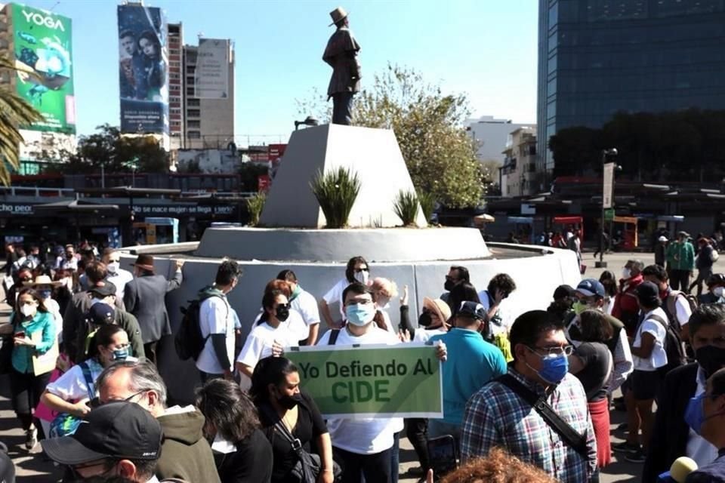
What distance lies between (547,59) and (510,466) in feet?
261

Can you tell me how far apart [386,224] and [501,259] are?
105 inches

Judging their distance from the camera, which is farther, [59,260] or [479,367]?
[59,260]

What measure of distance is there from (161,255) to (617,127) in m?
60.9

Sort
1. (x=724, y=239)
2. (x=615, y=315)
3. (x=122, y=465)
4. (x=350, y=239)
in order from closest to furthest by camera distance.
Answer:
(x=122, y=465) → (x=615, y=315) → (x=350, y=239) → (x=724, y=239)

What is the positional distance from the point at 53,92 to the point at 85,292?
7405 centimetres

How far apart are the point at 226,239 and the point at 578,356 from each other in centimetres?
713

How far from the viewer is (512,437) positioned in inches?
112

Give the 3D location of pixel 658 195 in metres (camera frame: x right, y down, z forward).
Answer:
(19.68, -3.04, 42.09)

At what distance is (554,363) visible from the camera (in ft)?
9.70

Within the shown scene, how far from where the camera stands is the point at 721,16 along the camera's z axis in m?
67.9

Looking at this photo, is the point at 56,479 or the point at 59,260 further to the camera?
the point at 59,260

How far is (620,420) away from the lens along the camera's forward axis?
698 cm

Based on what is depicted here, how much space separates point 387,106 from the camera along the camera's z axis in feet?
102

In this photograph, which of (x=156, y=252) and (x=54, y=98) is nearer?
(x=156, y=252)

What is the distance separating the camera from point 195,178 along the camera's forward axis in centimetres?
6456

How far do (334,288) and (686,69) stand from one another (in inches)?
2911

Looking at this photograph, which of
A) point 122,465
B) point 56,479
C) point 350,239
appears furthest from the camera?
point 350,239

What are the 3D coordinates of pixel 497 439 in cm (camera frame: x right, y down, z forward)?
(61, 89, 285)

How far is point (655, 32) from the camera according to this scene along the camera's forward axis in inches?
2758

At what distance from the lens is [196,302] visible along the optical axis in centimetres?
568

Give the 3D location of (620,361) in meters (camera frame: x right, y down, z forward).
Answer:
(2.06, 0.96, 5.05)

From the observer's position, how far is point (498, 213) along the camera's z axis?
4916cm
